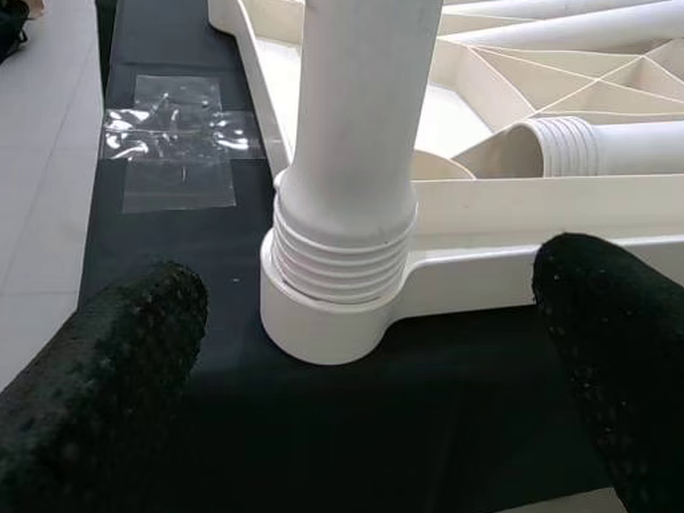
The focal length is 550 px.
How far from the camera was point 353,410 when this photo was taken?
7.95 inches

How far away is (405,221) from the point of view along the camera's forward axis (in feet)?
0.601

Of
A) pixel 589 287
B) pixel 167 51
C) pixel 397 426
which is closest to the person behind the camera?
pixel 589 287

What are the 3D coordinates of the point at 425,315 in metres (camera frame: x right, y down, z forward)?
(0.034, 0.024, 0.223)

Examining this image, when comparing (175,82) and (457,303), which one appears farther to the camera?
(175,82)

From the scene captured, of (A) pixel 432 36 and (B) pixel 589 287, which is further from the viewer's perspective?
(A) pixel 432 36

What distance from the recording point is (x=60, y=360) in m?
0.066

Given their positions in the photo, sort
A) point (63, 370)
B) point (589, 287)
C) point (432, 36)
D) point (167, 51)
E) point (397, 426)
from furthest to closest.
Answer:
point (167, 51) > point (397, 426) > point (432, 36) > point (589, 287) > point (63, 370)

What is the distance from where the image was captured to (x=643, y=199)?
24.8 centimetres

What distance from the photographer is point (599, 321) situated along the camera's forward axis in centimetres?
8.2

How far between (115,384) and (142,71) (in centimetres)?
35.2

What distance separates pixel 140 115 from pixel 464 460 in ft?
0.854

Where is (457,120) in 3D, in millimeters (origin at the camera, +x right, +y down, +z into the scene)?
(79, -93, 369)

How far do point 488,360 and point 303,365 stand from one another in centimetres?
7.2

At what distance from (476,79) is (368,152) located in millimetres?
267

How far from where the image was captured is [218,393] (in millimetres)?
193

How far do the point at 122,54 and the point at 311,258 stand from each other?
294mm

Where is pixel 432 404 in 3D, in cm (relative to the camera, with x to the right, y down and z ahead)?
(3.4, 5.6, 20.9)

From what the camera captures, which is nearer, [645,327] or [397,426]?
[645,327]

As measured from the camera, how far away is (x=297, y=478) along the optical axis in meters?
0.213

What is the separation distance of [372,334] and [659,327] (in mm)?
133

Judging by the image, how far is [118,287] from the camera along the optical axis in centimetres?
8.3

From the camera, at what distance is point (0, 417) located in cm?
6.0
